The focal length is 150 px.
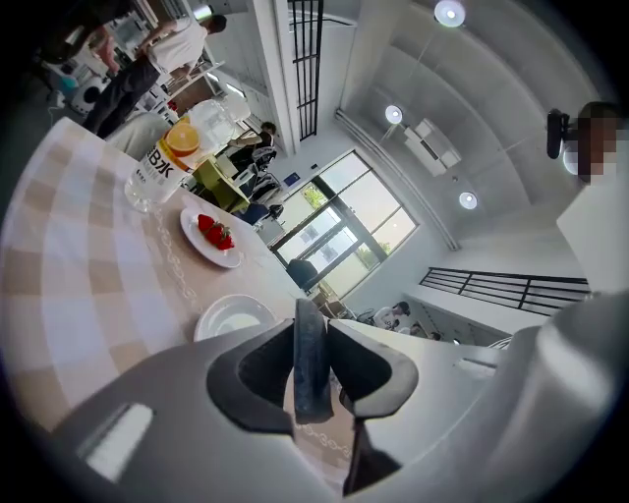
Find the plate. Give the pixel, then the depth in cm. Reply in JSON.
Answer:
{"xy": [209, 320], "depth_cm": 12.9}

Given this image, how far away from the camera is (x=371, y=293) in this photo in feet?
13.599

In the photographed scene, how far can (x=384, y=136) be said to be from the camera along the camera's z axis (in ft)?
11.748

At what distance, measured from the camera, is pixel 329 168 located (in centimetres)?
440.7

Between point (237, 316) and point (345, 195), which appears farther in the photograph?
point (345, 195)

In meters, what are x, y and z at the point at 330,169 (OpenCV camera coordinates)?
(0.516, -2.591, 4.410)

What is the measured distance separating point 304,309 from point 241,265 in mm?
265

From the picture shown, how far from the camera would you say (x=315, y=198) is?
4.410m

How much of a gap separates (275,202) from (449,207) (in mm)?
5474

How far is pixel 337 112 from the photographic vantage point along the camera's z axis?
379.6 cm

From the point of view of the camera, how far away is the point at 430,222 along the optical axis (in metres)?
4.174

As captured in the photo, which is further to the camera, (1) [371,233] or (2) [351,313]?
(1) [371,233]

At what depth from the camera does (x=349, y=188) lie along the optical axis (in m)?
4.408

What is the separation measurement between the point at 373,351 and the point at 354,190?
4.919 m

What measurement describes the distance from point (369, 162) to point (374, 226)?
2.142 meters

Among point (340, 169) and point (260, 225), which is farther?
point (340, 169)

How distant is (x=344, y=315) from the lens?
3.240 meters

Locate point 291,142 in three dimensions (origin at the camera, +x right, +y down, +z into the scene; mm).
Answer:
(-671, -3107, 3730)
